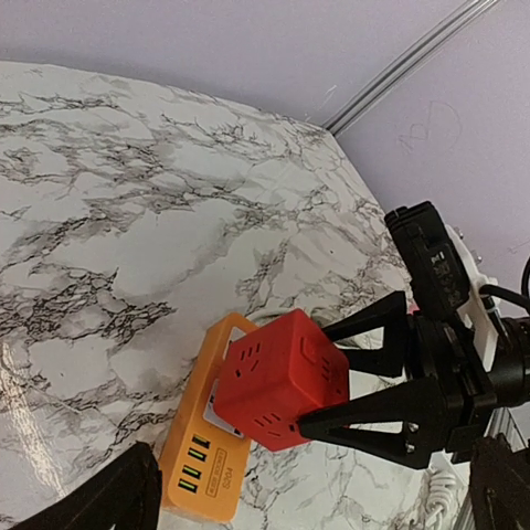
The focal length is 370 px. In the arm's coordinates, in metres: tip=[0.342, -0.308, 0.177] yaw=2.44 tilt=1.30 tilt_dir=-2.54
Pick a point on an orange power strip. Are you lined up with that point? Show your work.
Orange power strip: at (207, 452)
Where the gripper would land if lowered straight down: (127, 499)
Error right in the image ≈ 0.037 m
Error up in the image ≈ 0.039 m
Image right, in the arm's axes = (cos(yaw), sin(yaw)) = (cos(2.44), sin(2.44)) = (-0.764, 0.645)
Image up, in the arm's axes = (-sin(yaw), cos(yaw)) = (-0.645, -0.764)
Move = error right · image right + error up · image up = 0.037 · (-0.764, 0.645) + 0.039 · (-0.645, -0.764) = (-0.053, -0.006) m
Goal = tip + move = (0.342, -0.308) + (-0.053, -0.006) = (0.289, -0.314) m
Length of the move = √((-0.053)² + (-0.006)²) = 0.053 m
Lined up (within 0.02 m)? 0.053 ≥ 0.02, so no
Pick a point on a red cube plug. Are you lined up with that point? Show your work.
Red cube plug: at (283, 372)
Where the gripper would land if lowered straight down: (127, 499)
Error right in the image ≈ 0.033 m
Error up in the image ≈ 0.066 m
Image right, in the arm's axes = (cos(yaw), sin(yaw)) = (cos(2.44), sin(2.44)) = (-0.764, 0.645)
Image up, in the arm's axes = (-sin(yaw), cos(yaw)) = (-0.645, -0.764)
Move = error right · image right + error up · image up = 0.033 · (-0.764, 0.645) + 0.066 · (-0.645, -0.764) = (-0.068, -0.029) m
Goal = tip + move = (0.342, -0.308) + (-0.068, -0.029) = (0.274, -0.337) m
Length of the move = √((-0.068)² + (-0.029)²) = 0.074 m
Lined up (within 0.02 m)? 0.074 ≥ 0.02, so no
